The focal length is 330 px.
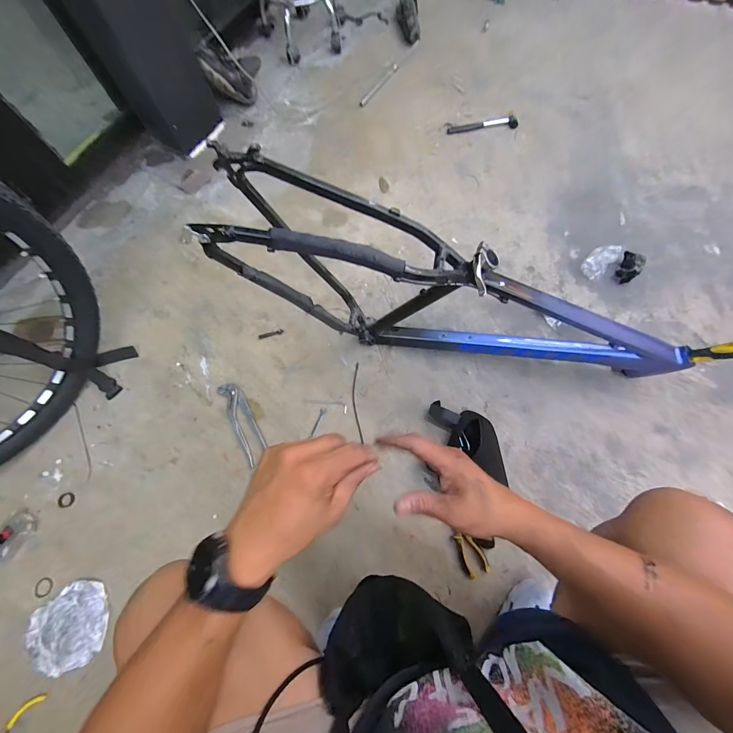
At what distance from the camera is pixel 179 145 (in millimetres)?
1135

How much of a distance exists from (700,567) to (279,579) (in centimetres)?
67.7

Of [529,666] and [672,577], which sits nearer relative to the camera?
[672,577]

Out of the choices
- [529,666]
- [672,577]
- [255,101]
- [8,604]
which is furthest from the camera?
[255,101]

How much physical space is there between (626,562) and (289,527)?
31.1cm

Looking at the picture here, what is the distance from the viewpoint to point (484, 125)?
46.77 inches

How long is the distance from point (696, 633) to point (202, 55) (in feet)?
5.49

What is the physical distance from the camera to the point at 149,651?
0.870 ft

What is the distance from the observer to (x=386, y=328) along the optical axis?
844mm

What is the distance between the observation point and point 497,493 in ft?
1.10

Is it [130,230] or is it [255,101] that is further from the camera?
[255,101]

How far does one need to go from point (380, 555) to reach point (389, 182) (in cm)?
110.3

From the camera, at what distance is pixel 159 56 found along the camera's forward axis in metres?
1.00

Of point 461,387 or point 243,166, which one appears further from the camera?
point 461,387

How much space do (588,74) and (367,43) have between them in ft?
2.84

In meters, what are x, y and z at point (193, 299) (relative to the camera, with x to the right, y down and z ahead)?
(-0.514, -0.199, 0.985)

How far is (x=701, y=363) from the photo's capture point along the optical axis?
0.84 m

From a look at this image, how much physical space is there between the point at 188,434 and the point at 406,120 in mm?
1284

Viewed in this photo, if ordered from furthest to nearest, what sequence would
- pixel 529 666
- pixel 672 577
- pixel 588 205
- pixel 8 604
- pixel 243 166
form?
pixel 588 205, pixel 8 604, pixel 243 166, pixel 529 666, pixel 672 577

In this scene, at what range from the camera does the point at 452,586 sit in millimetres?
695

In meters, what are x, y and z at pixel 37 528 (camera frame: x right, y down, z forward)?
(-0.767, 0.378, 0.772)

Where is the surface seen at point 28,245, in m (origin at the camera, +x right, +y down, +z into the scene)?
(-0.686, -0.246, 0.670)

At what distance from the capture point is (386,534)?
73.8cm
